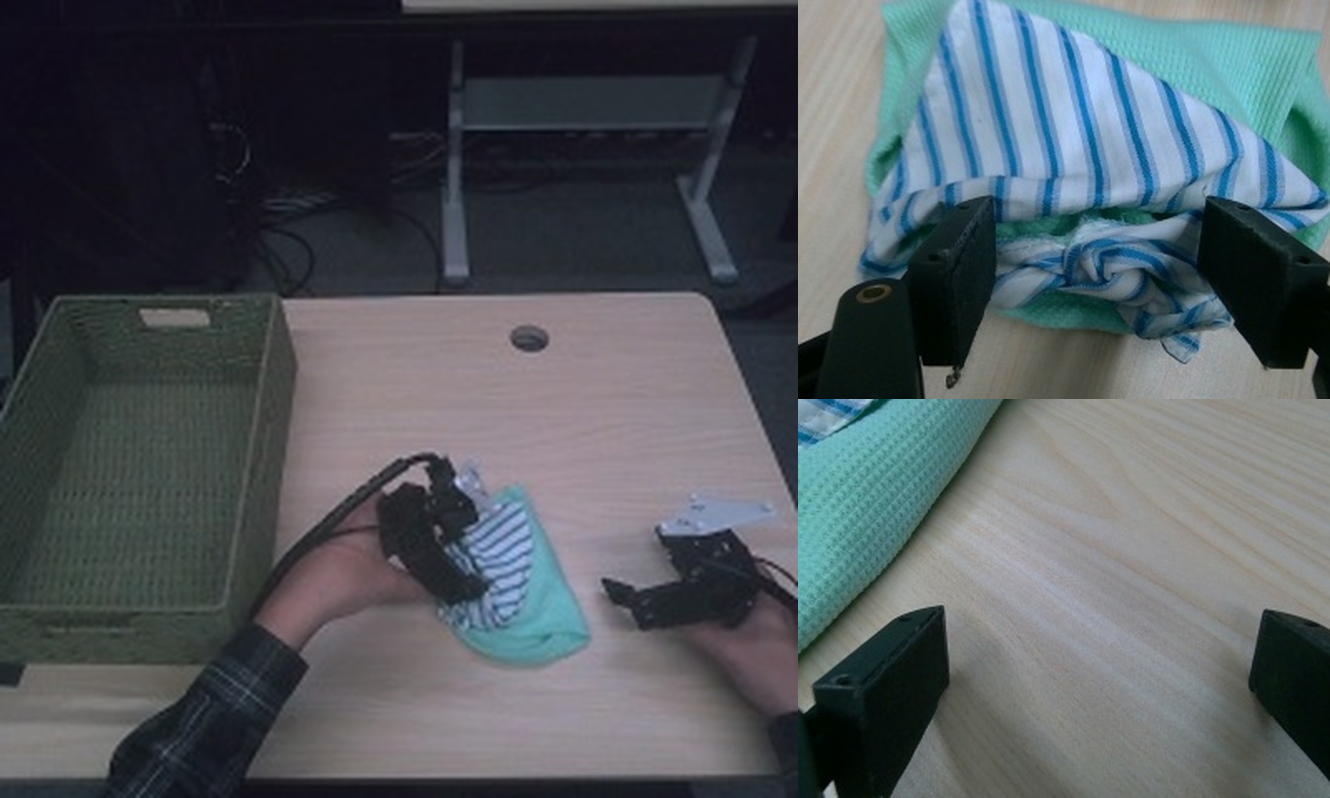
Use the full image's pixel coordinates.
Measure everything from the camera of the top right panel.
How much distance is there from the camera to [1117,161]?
0.328ft

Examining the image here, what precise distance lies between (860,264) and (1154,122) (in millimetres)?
98

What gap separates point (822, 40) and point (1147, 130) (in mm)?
147

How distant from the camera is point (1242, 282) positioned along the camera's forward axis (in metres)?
0.078

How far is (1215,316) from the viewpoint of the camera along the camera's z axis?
3.97 inches

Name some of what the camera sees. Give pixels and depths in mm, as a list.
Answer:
- striped cloth [1106, 275]: 93 mm

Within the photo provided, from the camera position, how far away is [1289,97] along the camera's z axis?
0.453 ft

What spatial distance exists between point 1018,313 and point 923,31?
0.117 meters

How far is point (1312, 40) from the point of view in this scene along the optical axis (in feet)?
0.463

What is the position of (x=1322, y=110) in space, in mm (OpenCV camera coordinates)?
(101, -35, 139)

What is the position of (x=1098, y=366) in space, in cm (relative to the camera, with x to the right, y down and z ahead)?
(1.3, 6.2, 13.2)

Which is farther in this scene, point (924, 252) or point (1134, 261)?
point (1134, 261)

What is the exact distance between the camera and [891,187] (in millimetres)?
109

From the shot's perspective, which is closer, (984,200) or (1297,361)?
(1297,361)

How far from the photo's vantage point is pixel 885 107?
0.481 ft

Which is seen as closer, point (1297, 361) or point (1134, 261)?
point (1297, 361)

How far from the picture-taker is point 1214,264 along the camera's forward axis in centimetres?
9.0

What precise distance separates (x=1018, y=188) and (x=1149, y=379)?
0.291ft
